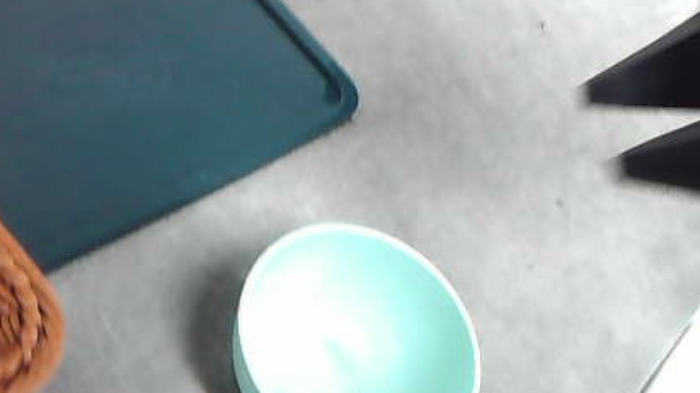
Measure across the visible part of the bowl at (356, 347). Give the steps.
Actual size ≈ 11.8 cm
Opposite edges: (232, 347), (479, 347)
Apparent size = 479 - 232 = 247 px
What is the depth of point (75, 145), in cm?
38.5
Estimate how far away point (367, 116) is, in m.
0.504
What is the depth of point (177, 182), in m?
0.402
